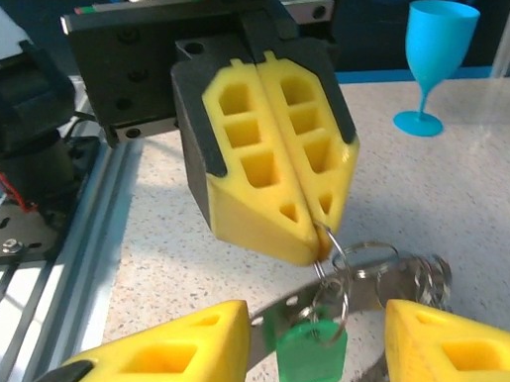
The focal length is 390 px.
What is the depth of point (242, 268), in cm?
35.4
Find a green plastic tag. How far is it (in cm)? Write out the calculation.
Pixel: (311, 365)
Edges: (278, 361), (345, 354)
Apparent size = √((345 − 278)² + (361 − 354)²) = 67 px
Physical size ≈ 2.1 cm
Distance from the camera = focal length × physical size / apparent size = 390 × 2.1 / 67 = 12.2 cm
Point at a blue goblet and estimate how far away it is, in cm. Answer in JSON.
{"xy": [441, 26], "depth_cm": 45.9}
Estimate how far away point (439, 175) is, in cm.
48.3
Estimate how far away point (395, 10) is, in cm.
70.1
